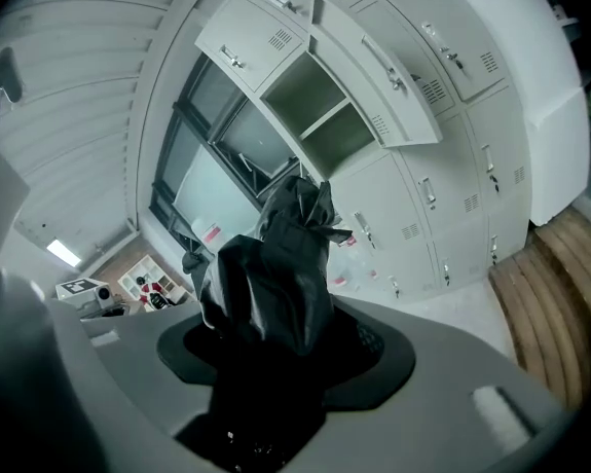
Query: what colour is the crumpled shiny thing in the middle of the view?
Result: Black
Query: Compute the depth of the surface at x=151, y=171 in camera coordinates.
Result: 189.0 cm, roughly.
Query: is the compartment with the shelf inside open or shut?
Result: It's open, with its door swung out.
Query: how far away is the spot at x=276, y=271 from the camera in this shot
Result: 8.8 cm, roughly.
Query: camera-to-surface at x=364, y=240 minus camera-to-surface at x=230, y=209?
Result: -128.1 cm.
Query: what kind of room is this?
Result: It looks like a locker room or storage area with a bank of metal lockers by a window.
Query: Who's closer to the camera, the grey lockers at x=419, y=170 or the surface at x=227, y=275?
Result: the surface at x=227, y=275
